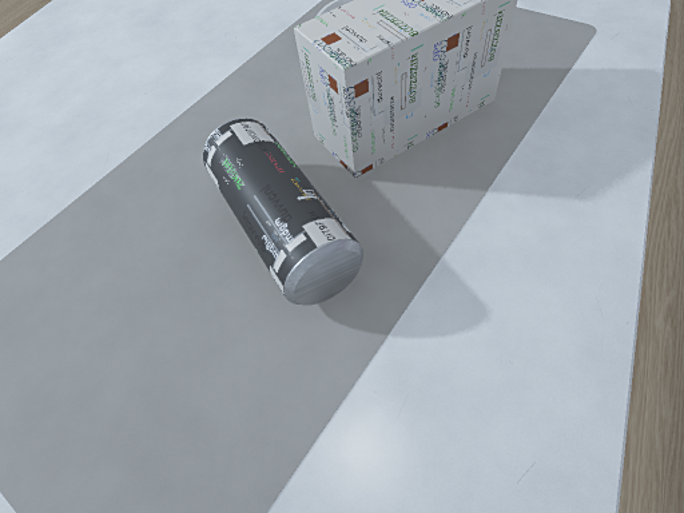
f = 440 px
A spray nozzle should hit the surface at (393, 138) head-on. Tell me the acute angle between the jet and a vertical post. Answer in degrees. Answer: about 90 degrees
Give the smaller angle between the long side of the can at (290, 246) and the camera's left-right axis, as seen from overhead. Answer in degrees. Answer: about 59 degrees
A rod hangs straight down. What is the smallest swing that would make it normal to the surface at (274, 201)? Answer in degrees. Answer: about 10 degrees
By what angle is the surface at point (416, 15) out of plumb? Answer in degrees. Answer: about 90 degrees
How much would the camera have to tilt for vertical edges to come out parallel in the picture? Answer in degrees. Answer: about 57 degrees
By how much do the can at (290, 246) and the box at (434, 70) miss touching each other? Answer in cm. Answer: about 3.7 centimetres
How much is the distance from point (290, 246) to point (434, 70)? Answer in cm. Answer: about 16.0 centimetres
